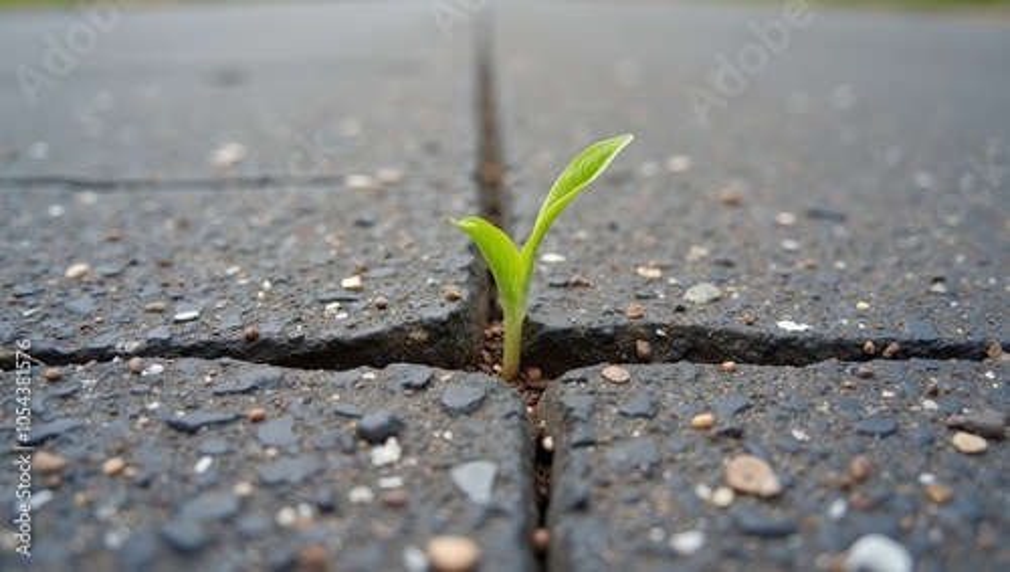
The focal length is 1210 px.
1. I'd like the real length of the green sprout, please. Give it in mm. Return JSON.
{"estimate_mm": 60}
2. Range to the green sprout? Give it in mm. Return JSON.
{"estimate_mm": 286}
3. What distance is the green leaf at x=572, y=188 from the camera at? Give it in mm. Return JSON.
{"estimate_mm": 286}
